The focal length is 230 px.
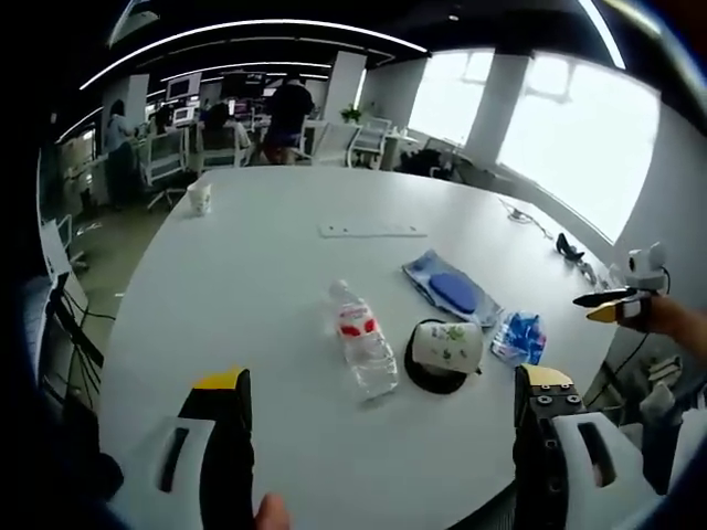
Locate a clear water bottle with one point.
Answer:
(361,350)

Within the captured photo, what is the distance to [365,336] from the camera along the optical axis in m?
0.275

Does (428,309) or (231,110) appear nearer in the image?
(428,309)

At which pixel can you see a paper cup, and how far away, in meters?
(199, 197), 0.451 meters

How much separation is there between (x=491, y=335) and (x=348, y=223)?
42.5 cm

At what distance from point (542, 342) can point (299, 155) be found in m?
2.370

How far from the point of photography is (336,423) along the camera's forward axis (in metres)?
0.229

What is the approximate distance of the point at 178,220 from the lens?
45.0 cm

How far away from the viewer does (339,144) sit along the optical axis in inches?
77.25

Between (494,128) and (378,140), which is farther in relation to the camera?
(378,140)

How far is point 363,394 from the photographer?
26.5 cm

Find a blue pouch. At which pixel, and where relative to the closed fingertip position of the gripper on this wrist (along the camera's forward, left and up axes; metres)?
(449, 288), offset (0.325, -0.149, 0.017)

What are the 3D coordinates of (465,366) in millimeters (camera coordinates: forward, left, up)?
(268, -116, -121)

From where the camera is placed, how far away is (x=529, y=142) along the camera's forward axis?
6.232ft

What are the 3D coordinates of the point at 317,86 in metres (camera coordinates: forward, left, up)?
(4.176, 1.386, 4.455)

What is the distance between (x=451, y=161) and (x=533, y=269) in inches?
98.10

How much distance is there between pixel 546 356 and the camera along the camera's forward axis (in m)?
0.369

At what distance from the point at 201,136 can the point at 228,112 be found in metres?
0.387

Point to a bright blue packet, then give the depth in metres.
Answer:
(514, 337), 0.381 metres

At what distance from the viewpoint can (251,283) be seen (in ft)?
1.194

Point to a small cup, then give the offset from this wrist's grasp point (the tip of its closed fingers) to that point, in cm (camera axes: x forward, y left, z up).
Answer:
(440, 351), offset (14.6, -8.3, -4.8)
